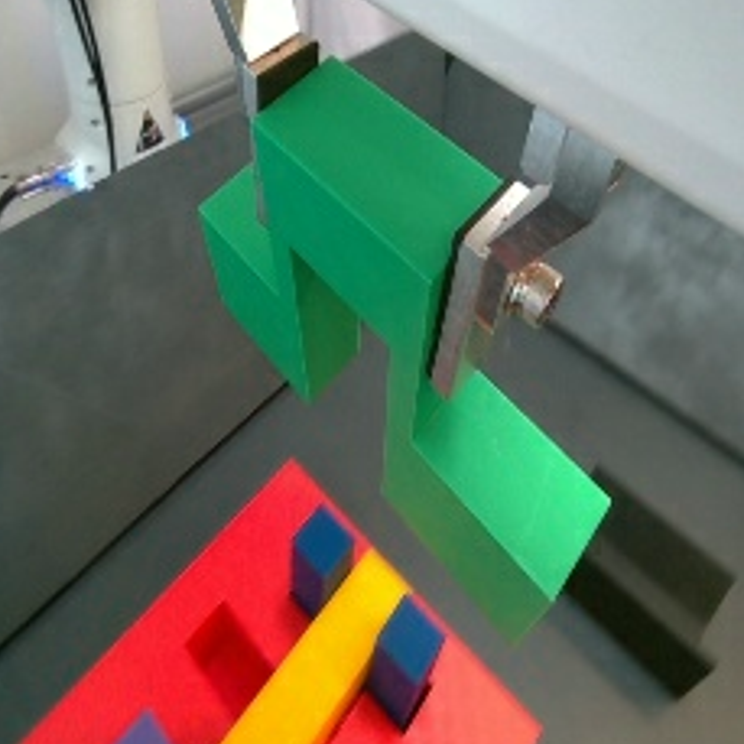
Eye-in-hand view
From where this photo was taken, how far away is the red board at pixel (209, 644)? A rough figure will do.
about 37 centimetres
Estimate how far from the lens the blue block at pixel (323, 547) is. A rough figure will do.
about 32 centimetres
